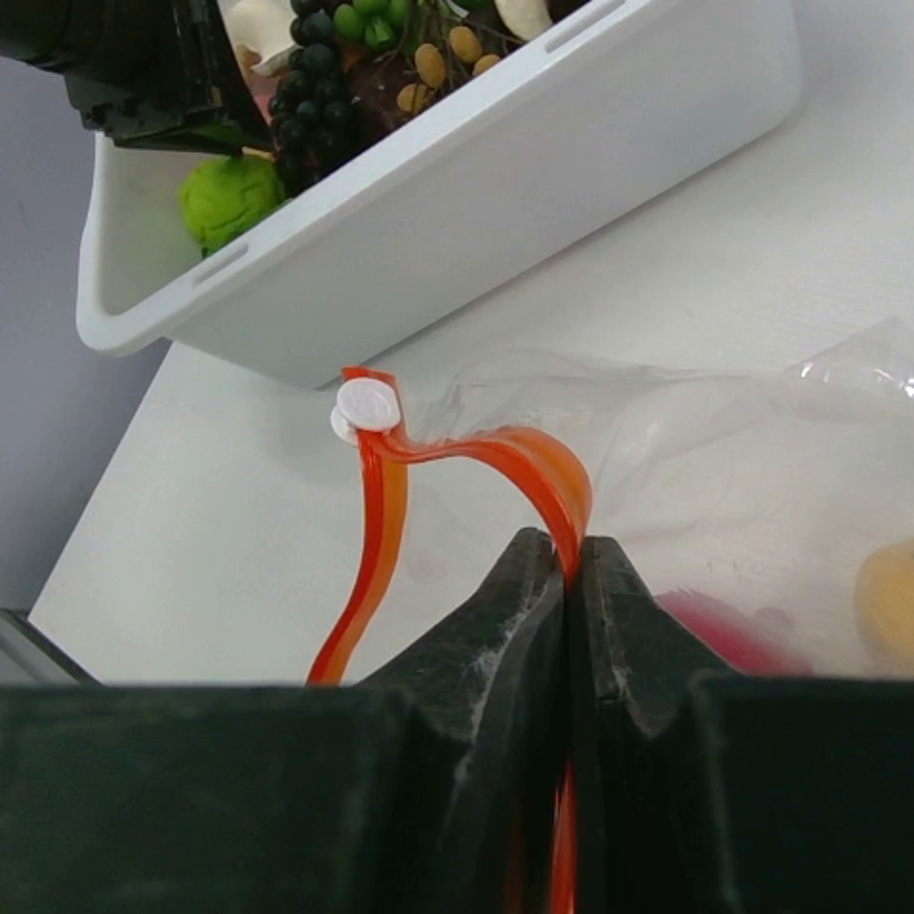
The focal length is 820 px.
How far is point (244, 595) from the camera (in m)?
0.526
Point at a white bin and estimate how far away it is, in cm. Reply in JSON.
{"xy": [655, 80], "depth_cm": 38.5}
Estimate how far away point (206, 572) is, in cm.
55.0
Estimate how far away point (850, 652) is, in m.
0.350
